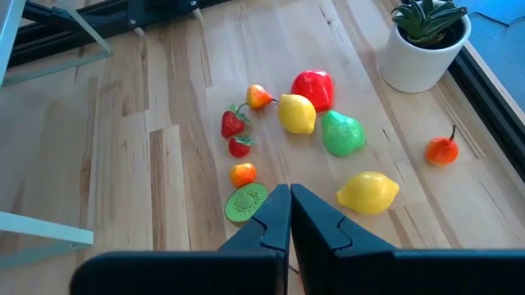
width across the yellow lemon at (367, 193): 4.5 cm
camera range to the potted plant: 27.3 cm
depth at the small white plant pot: 29.1 cm
the green pear grasp width: 4.8 cm
point-to-point distance the yellow lemon at (367, 193)–the potted plant at (431, 29): 18.3 cm
